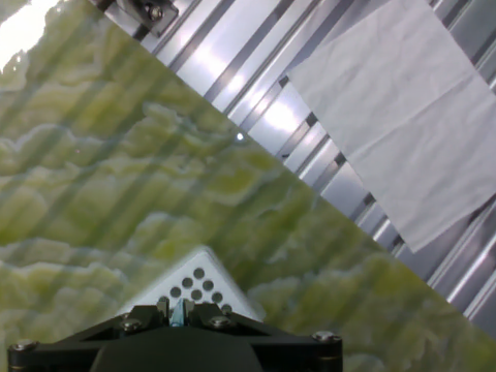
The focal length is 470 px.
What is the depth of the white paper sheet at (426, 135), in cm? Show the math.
Physical span ≈ 18.5 cm
Opposite edges: (350, 29), (477, 207)
Span in the image = √((477 - 350)² + (207 - 29)²) = 219 px
Distance = focal length · physical span / span in the image = 470 · 18.5 / 219 = 39.7 cm
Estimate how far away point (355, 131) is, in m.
0.395
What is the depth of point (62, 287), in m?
0.380
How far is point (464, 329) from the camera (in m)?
0.387
